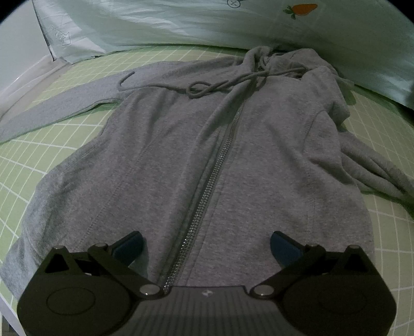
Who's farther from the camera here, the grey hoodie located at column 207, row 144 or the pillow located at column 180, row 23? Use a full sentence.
Of the grey hoodie located at column 207, row 144 and the pillow located at column 180, row 23, the one with the larger depth is the pillow.
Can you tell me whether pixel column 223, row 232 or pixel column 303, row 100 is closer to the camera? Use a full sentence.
Of the two, pixel column 223, row 232 and pixel column 303, row 100, the one nearest the camera is pixel column 223, row 232.
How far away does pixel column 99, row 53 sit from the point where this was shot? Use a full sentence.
From the look of it, pixel column 99, row 53 is 0.405 m from the camera.
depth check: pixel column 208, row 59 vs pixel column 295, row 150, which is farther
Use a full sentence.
Of pixel column 208, row 59 and pixel column 295, row 150, the one with the larger depth is pixel column 208, row 59.
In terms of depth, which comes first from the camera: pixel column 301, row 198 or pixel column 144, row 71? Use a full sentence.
For pixel column 301, row 198 versus pixel column 144, row 71, closer to the camera is pixel column 301, row 198.
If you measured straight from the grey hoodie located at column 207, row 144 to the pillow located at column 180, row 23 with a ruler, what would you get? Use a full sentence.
In the real scene, the grey hoodie located at column 207, row 144 and the pillow located at column 180, row 23 are separated by 0.320 m, point to point.
